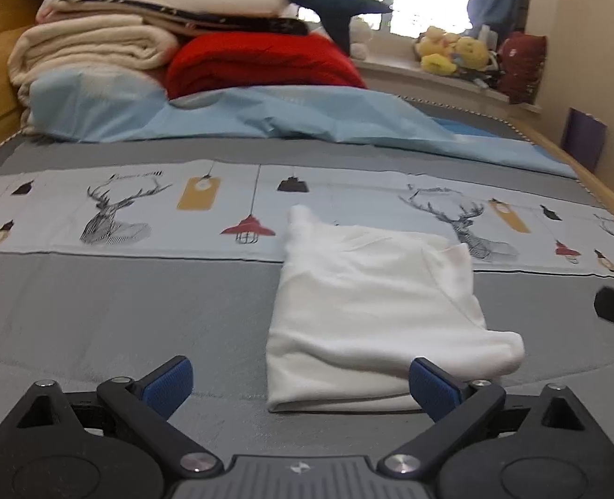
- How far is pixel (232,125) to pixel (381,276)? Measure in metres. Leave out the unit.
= 0.636
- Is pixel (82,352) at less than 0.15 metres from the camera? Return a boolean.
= False
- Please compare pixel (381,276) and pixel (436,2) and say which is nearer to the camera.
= pixel (381,276)
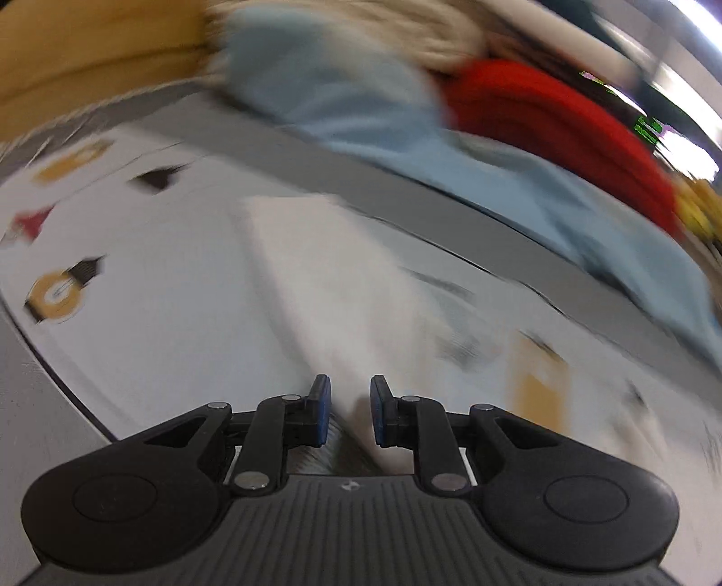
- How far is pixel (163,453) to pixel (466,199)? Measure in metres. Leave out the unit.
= 0.490
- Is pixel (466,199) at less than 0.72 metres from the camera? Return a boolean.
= True
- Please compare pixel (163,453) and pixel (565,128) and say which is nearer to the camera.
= pixel (163,453)
